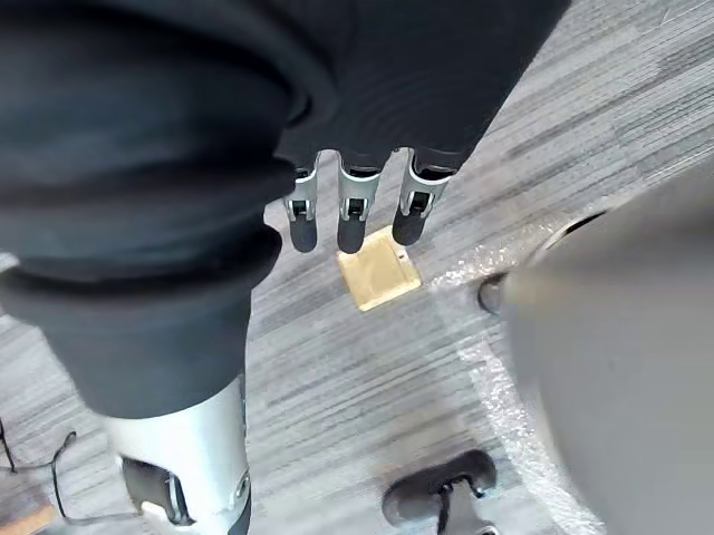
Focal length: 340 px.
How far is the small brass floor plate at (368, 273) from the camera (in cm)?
57.7
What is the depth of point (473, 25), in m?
0.050
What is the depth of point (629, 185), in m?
0.498
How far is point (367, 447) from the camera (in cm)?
57.3
